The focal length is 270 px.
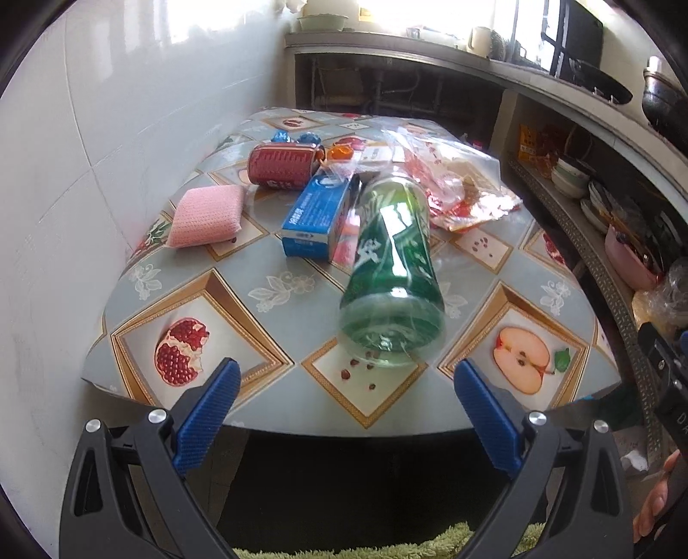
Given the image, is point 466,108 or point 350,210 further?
point 466,108

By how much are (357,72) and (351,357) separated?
168.9cm

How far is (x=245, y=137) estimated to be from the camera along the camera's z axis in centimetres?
45.6

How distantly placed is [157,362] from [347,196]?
0.834 feet

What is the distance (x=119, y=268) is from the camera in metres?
0.26

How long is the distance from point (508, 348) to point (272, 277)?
0.732 feet

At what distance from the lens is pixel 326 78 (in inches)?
48.65

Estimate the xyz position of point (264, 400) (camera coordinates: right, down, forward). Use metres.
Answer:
(-0.055, 0.077, 0.165)

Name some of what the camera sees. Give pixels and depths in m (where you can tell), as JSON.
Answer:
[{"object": "pink sponge", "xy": [206, 217], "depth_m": 0.247}, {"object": "red can", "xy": [282, 165], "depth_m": 0.291}, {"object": "table", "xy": [275, 280], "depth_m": 0.235}, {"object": "green bottle", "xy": [394, 275], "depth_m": 0.152}, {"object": "crumpled clear plastic bag", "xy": [434, 171]}, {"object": "blue carton", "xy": [320, 214], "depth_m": 0.245}]

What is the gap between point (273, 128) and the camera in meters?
0.51

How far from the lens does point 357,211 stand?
0.31 metres

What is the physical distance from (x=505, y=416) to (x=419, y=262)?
118 mm

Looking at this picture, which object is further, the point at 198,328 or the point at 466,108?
the point at 466,108

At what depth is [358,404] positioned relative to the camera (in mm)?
168

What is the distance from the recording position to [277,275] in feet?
0.78

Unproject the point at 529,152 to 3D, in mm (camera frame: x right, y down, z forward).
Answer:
(815, -599, 829)

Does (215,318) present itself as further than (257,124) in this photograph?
No

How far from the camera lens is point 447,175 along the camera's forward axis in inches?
11.06
